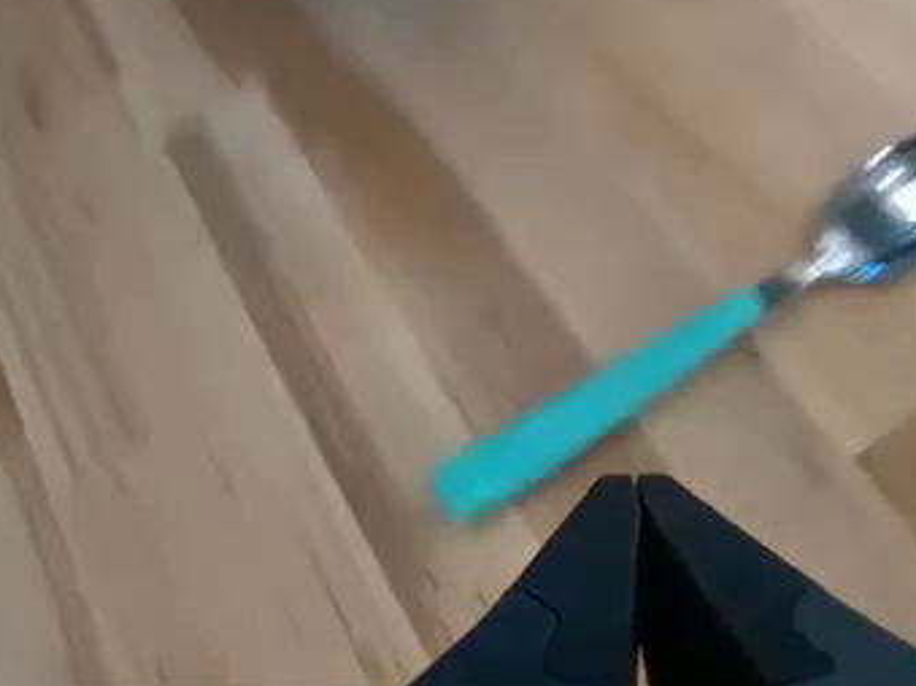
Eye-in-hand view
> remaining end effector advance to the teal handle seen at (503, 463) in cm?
13.6
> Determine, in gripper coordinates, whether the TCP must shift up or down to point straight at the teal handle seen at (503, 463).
down
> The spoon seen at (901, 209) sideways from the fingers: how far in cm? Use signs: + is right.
9.5
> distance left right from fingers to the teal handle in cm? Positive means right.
-2.7
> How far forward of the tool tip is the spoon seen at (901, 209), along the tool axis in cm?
17.4
